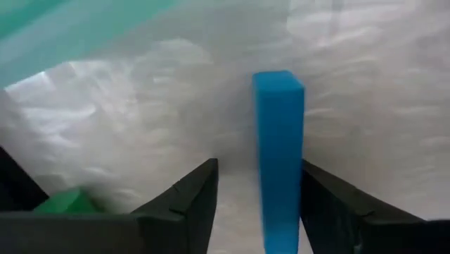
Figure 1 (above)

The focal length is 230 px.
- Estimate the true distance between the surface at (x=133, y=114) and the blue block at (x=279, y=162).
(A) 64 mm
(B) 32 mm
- A
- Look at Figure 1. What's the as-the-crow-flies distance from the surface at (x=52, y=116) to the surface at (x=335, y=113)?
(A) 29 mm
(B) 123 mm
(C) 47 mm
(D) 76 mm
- B
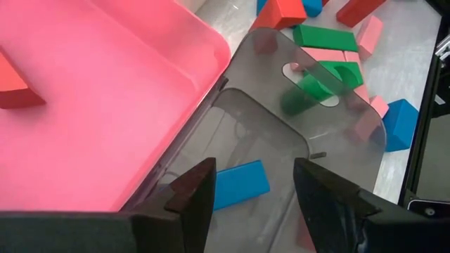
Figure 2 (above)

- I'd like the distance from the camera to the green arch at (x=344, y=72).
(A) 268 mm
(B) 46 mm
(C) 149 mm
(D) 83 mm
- A
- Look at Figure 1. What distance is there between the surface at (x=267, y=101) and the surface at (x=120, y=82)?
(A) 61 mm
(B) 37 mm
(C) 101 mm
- A
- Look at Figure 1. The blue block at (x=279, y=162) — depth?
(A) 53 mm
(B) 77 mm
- B
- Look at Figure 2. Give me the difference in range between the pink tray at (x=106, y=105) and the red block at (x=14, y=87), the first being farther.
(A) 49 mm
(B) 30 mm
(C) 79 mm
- A
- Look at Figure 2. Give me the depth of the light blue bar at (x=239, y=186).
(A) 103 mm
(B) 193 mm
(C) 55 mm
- B
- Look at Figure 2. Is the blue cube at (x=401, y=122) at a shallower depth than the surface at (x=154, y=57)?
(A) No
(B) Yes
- A
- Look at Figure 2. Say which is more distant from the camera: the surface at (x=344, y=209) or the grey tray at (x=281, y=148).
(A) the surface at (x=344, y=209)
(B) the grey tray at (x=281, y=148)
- B
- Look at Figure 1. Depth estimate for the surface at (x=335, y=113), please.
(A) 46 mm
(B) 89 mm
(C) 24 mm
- B
